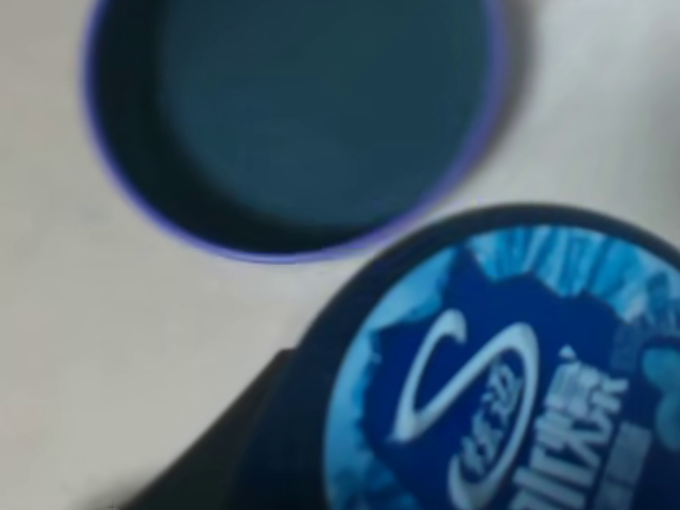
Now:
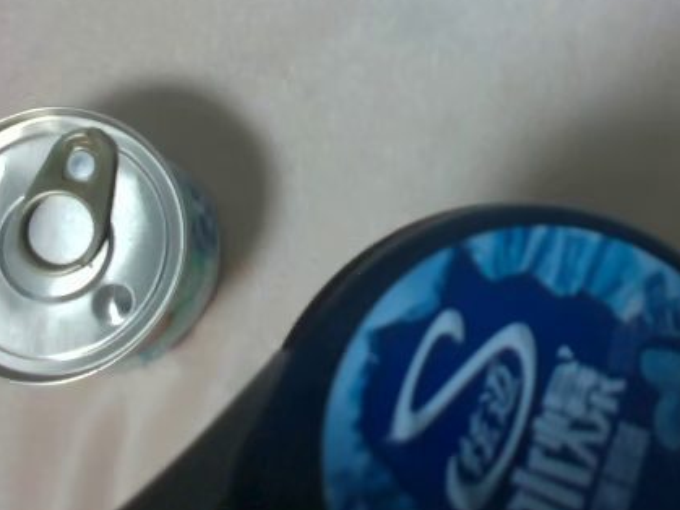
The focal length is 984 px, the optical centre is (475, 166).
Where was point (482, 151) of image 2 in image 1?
out of view
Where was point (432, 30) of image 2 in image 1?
out of view
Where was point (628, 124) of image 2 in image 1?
out of view
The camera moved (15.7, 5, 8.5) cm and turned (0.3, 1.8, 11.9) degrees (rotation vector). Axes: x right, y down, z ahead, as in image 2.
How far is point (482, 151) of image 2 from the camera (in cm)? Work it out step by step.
Same point in image 1: out of view, so can't triangulate
Depth: about 27.6 cm
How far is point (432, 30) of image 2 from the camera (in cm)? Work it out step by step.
Same point in image 1: out of view, so can't triangulate
Depth: about 28.3 cm
